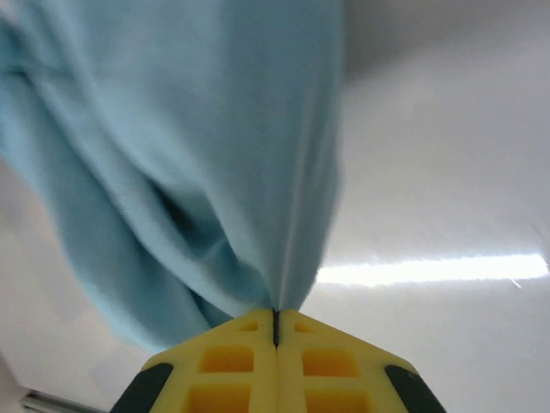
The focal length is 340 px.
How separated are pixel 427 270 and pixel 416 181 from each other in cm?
4.8

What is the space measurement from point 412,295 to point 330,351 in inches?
5.02

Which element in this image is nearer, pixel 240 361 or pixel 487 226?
pixel 240 361

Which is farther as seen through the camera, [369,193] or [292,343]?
[369,193]

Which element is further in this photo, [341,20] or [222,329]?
[341,20]

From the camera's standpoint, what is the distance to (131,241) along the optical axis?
16.8cm

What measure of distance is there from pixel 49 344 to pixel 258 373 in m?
0.53

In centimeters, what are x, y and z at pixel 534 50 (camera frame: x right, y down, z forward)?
(9.5, -5.7, 12.3)

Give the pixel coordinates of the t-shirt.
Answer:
(172, 155)

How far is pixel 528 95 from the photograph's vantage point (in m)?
0.13

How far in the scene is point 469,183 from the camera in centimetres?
14.8

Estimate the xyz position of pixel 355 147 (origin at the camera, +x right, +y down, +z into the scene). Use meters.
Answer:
(0.040, -0.029, 0.166)

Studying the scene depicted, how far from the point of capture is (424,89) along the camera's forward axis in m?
0.14

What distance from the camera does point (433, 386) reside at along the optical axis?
196 millimetres

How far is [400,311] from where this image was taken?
0.19 metres

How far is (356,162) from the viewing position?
0.552 feet

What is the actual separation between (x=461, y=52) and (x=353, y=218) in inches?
3.48

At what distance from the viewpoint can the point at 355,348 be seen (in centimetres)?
7.0
